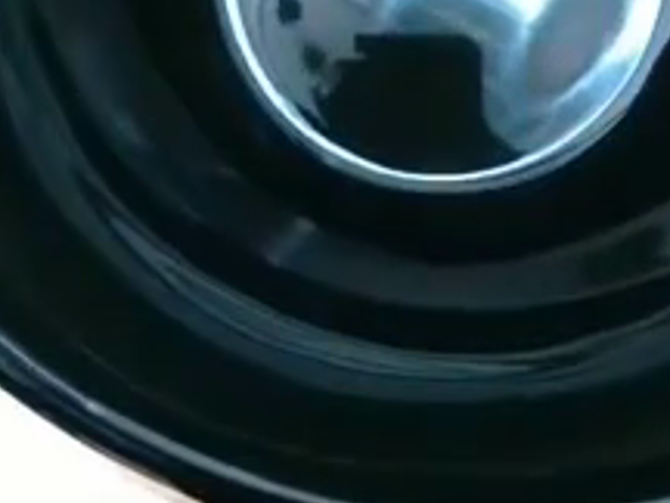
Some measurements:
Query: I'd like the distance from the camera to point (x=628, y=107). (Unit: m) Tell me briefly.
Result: Along the camera's viewing axis, point (x=628, y=107) is 0.137 m out.
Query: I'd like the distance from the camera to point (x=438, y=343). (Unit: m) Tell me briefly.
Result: Along the camera's viewing axis, point (x=438, y=343) is 0.114 m out.
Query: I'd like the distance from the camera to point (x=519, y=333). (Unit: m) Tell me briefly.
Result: Along the camera's viewing axis, point (x=519, y=333) is 0.115 m out.
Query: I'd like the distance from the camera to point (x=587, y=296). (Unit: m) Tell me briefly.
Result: Along the camera's viewing axis, point (x=587, y=296) is 0.116 m out.
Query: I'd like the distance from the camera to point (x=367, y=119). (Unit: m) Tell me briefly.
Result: Along the camera's viewing axis, point (x=367, y=119) is 0.143 m out.
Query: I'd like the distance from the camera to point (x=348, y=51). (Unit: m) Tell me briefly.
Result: Along the camera's viewing axis, point (x=348, y=51) is 0.142 m out.
